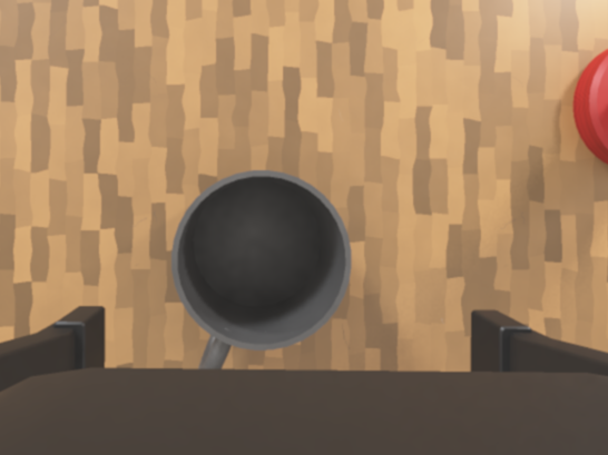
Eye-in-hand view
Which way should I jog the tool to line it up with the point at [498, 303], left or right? Right.
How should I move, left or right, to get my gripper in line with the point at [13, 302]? Left.
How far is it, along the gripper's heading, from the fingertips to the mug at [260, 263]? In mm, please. 193 mm.
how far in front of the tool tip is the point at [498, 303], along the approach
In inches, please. 7.9 in.
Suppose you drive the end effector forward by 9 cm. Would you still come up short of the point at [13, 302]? Yep.
